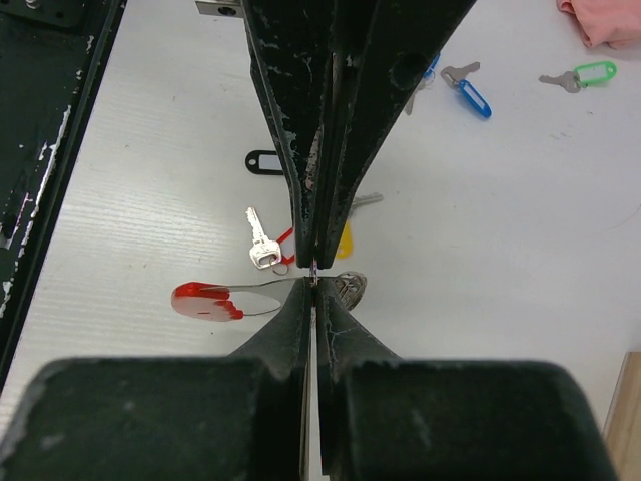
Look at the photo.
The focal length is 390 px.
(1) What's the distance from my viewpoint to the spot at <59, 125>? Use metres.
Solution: 0.304 metres
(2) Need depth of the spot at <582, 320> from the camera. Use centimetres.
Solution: 36.7 centimetres
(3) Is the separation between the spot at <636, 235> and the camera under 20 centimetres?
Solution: no
